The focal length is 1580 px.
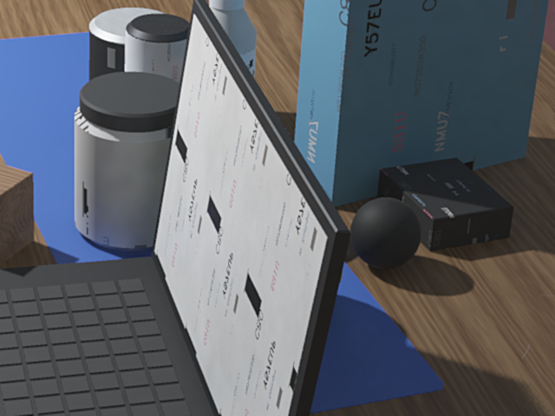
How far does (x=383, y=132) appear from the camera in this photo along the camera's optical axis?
4.115 feet

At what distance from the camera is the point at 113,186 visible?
1147mm

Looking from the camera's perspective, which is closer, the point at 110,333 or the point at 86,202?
the point at 110,333

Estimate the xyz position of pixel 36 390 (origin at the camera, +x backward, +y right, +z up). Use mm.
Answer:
(-990, -151, -115)

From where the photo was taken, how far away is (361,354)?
1072 mm

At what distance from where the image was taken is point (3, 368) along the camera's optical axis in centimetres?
100.9

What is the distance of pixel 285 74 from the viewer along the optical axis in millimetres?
1491

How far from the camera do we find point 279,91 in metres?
1.456

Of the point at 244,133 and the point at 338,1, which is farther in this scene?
the point at 338,1

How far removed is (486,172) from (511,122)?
0.153ft

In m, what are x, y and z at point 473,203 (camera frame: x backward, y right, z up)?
(-1.219, 0.151, 0.004)

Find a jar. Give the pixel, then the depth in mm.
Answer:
(122, 157), 1134 mm

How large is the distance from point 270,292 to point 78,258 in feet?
1.043

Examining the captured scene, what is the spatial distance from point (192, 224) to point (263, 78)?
1.511 feet

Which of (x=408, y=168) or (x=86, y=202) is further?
(x=408, y=168)

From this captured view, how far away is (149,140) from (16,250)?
0.133 m

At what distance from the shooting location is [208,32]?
1.025 metres

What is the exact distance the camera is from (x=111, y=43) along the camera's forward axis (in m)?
1.260
